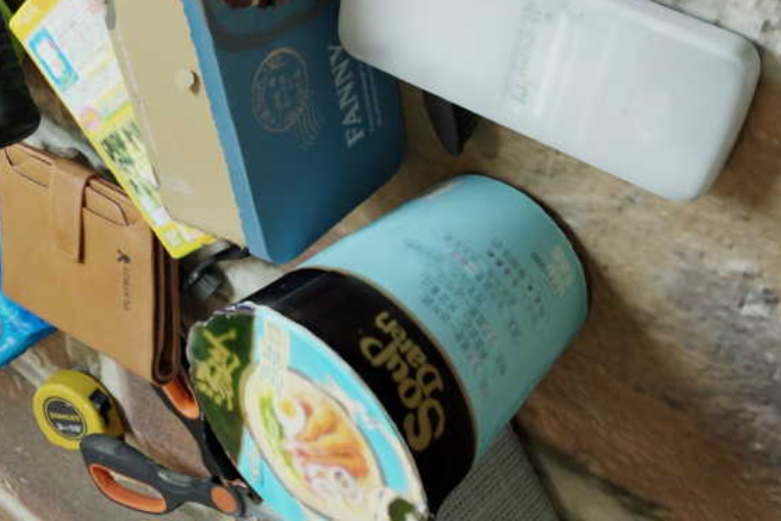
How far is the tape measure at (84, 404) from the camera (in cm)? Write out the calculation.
Endpoints: (32, 410), (120, 410)
Actual size: about 5.8 cm
Size in the image = 120 - 32 = 88 px
Focal length: about 1280 px
Depth = focal length * actual size / size in the image = 1280 * 5.8 / 88 = 84.4 cm
